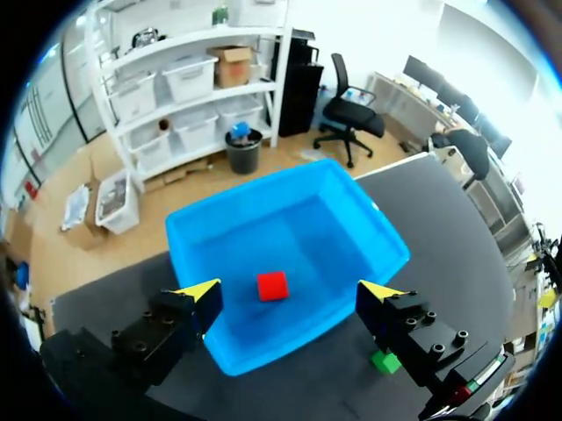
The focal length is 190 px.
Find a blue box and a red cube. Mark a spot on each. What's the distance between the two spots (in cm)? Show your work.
Blue box: at (212, 215), depth ≈ 19.8 cm
Red cube: at (273, 284), depth ≈ 18.5 cm
Gap in the image plane ≈ 10.2 cm
Depth gap = 19.8 - 18.5 = 1.3 cm
Distance = √(gap in the image plane² + depth gap²) = √(10.2² + 1.3²) = 10.3 cm
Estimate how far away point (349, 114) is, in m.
1.17
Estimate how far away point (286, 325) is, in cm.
18.7
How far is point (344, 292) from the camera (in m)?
0.21
